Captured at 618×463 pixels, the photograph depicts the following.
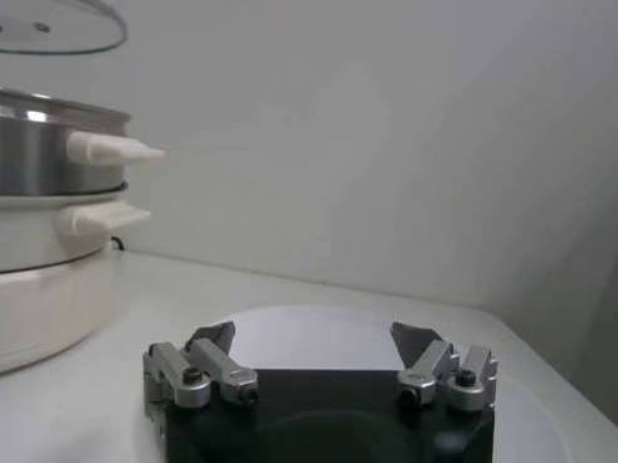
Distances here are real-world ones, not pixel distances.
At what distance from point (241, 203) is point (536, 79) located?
1.611 ft

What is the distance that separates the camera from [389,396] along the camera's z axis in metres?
0.152

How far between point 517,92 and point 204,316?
0.558 meters

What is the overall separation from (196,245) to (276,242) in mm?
135

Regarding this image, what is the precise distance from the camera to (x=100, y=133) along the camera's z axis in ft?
1.099

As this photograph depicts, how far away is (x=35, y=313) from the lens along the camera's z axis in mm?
316

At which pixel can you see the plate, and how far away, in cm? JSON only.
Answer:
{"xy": [303, 320], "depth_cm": 48.7}

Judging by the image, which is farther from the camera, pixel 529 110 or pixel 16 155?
pixel 529 110

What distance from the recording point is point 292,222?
680 millimetres

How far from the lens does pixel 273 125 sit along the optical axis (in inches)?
25.70

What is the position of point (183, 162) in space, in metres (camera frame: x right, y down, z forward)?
(-0.207, -0.112, 0.668)

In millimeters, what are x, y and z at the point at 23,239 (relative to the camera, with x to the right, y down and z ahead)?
(-212, 6, 296)

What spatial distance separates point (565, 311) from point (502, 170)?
263 millimetres

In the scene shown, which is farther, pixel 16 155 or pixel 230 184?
pixel 230 184

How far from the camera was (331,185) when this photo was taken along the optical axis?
0.667 metres

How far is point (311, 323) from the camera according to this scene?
1.599ft

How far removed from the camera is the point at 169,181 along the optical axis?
674 mm
